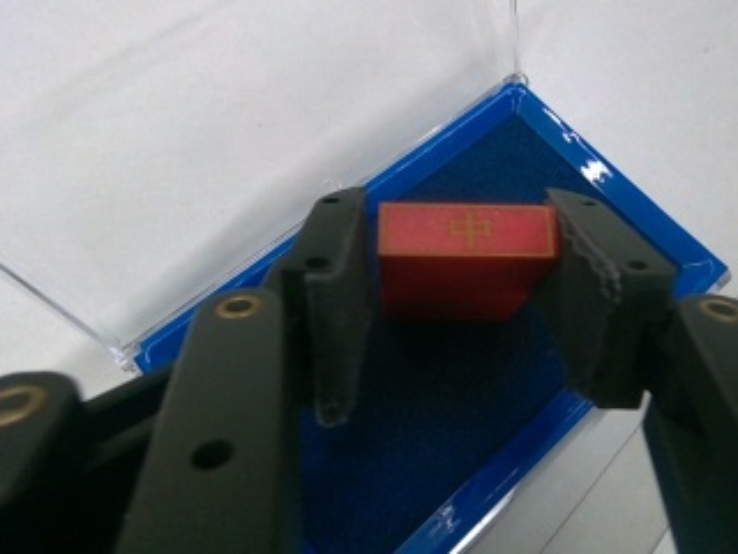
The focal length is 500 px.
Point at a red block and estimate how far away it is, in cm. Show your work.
Location: (467, 261)
Edge pixels: (379, 261), (554, 261)
Size in pixels = 554 - 379 = 175 px
Real size ~ 2.9 cm
Depth = focal length * real size / size in pixels = 500 * 2.9 / 175 = 8.3 cm
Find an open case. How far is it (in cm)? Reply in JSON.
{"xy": [450, 391], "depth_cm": 12.2}
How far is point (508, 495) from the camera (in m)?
0.114
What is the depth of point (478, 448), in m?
0.117
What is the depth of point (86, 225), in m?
0.148
